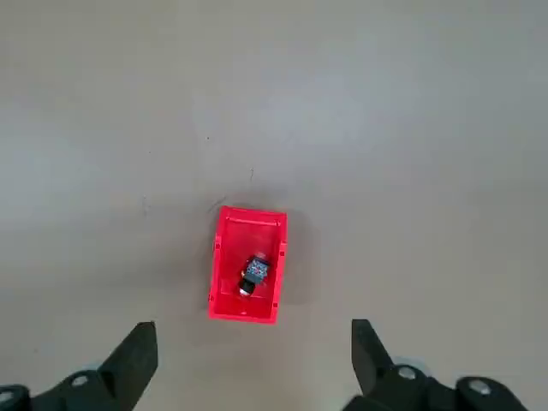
closer: the spot at pixel (21, 345) or the spot at pixel (265, 322)	spot at pixel (265, 322)
the spot at pixel (265, 322) to the spot at pixel (227, 234) straight line (meters)	0.160
sensor-to-spot at pixel (170, 335) distance (meters)	0.629
depth at the spot at pixel (340, 110) (meters)	0.571
lens-to-spot at pixel (498, 346) distance (meters)	0.646
Euclidean the spot at pixel (429, 262)–the spot at pixel (498, 346) (meters)	0.230
the spot at pixel (429, 262) camera depth (meters)	0.616
